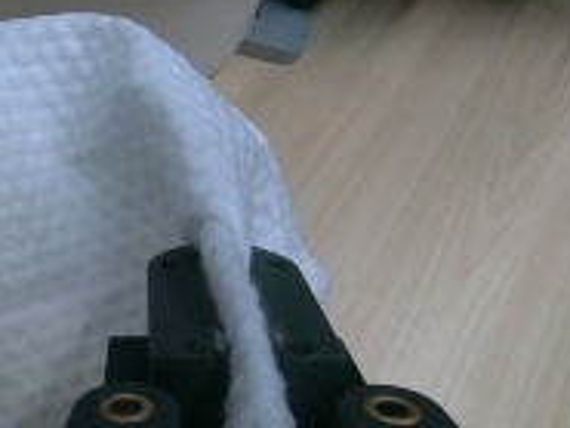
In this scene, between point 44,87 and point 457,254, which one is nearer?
point 44,87

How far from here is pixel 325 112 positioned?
341mm

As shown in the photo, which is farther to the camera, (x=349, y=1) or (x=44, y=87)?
(x=349, y=1)

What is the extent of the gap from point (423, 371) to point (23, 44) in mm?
205

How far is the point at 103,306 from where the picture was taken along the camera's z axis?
13.7 centimetres

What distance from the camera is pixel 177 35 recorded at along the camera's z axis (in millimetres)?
281

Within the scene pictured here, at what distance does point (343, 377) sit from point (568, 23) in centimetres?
41.1

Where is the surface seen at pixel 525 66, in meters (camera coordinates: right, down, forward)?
(0.129, -0.081, 0.405)

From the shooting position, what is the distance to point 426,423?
0.232 ft

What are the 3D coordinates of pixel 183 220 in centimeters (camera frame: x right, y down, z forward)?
(-1.9, 0.1, 12.5)

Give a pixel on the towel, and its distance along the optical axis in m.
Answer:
(41, 195), 0.139 m

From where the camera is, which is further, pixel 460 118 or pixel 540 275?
pixel 460 118

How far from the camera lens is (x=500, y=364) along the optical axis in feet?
0.967

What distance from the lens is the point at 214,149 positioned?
130 millimetres

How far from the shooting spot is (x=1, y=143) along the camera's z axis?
136 mm

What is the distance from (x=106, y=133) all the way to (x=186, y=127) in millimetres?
24

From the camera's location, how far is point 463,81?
38.3 centimetres

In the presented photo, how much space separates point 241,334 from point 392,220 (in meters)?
0.238
